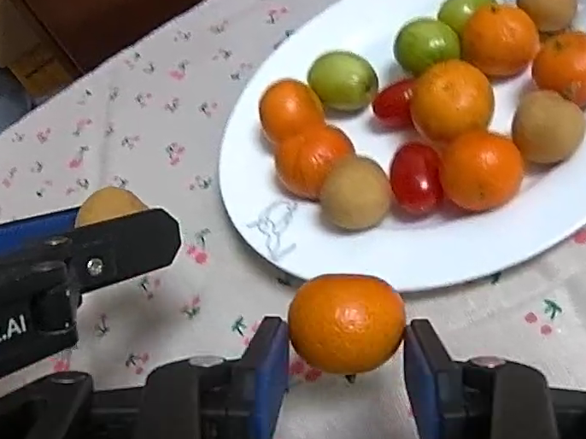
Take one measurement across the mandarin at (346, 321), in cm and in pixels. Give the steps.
Actual size ≈ 2.4 cm
Edge pixels: (346, 274), (346, 376)
Size in the image = 376 − 274 = 102 px
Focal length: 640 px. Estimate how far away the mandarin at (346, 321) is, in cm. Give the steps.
Depth = focal length × actual size / size in the image = 640 × 2.4 / 102 = 15.1 cm
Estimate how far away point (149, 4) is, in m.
0.483
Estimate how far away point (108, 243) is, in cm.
15.6
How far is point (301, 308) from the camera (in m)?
0.149
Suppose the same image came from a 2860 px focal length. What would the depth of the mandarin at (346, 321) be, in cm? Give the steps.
Depth = focal length × actual size / size in the image = 2860 × 2.4 / 102 = 67.3 cm
